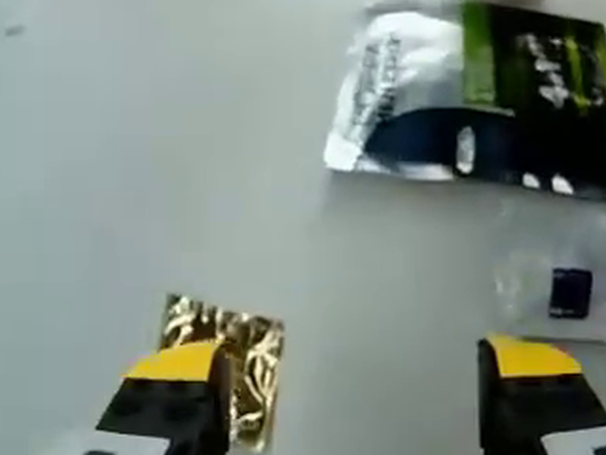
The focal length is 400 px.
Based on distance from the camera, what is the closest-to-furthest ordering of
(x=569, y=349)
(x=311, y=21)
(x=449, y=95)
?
(x=569, y=349), (x=449, y=95), (x=311, y=21)

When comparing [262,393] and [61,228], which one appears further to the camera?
[61,228]

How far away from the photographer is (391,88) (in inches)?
7.59

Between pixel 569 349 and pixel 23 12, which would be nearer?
pixel 569 349

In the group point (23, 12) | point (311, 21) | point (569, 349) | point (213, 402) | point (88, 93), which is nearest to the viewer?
point (213, 402)

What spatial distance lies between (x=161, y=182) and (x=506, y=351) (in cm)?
18.7

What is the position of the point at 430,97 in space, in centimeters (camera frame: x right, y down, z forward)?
(6.4, -6.4, 18.6)

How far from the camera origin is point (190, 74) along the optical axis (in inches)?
9.14

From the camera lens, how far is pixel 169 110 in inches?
8.94

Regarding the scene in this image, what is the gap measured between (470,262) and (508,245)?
1.9 cm

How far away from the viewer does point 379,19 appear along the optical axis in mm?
208

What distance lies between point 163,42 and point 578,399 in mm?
292

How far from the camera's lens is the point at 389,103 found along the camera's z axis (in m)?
0.19

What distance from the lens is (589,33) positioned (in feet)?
0.57

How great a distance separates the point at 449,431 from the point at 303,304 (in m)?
0.09

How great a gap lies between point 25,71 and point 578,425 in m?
0.43

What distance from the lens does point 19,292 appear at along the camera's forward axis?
0.723 feet

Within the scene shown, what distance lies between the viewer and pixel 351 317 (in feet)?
0.56

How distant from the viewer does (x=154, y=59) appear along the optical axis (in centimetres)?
24.5

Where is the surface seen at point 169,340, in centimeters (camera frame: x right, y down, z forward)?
(-6.6, 5.7, 18.7)

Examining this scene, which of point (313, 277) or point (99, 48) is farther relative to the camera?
point (99, 48)

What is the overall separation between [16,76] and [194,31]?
21.2 cm

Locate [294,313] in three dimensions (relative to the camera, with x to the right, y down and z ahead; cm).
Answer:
(-0.4, 3.8, 17.7)
